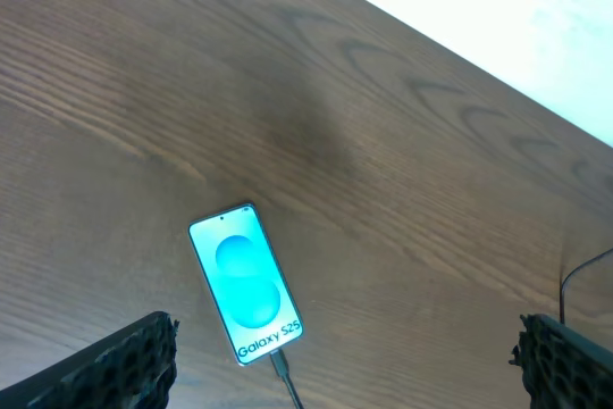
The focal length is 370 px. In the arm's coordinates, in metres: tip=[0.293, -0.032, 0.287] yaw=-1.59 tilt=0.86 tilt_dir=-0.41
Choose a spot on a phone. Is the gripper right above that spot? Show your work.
Phone: at (242, 270)
Where the gripper would land: (219, 327)
Offset right in the picture: about 0.015 m
Offset up in the picture: about 0.053 m
Picture right, in the arm's axes = (cos(yaw), sin(yaw)) = (cos(-1.59), sin(-1.59)) = (-0.019, -1.000)
Picture up, in the arm's axes = (-sin(yaw), cos(yaw)) = (1.000, -0.019)
Move = offset right * picture right + offset up * picture up = 0.015 * (-0.019, -1.000) + 0.053 * (1.000, -0.019) = (0.053, -0.016) m
New position = tip + move = (0.293, -0.032) + (0.053, -0.016) = (0.346, -0.048) m
Length of the move = sqrt(0.053^2 + (-0.016)^2) = 0.055 m
Lined up (within 0.02 m)? 0.055 >= 0.02, so no
